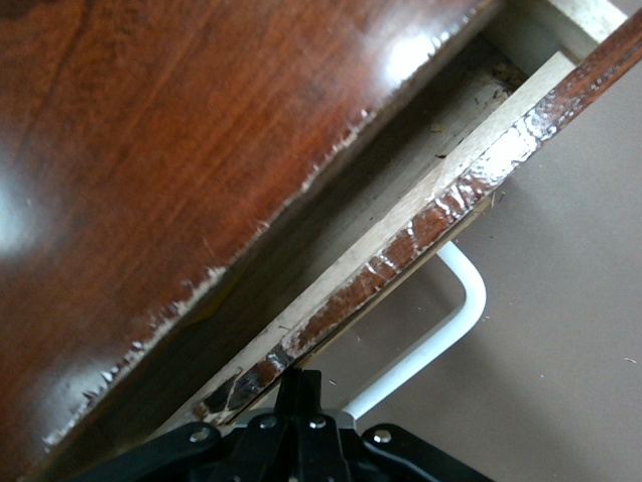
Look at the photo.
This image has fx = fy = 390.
Check: point (x=376, y=112) nearer than 18 cm to camera? Write 1 for yes and 0 for no.
=> 1
If I'm looking through this camera, how far away is point (x=413, y=57)?
=> It's 9.4 cm away.
Point (x=181, y=216): less than 7 cm from camera? Write 1 for yes and 0 for no.
=> 0
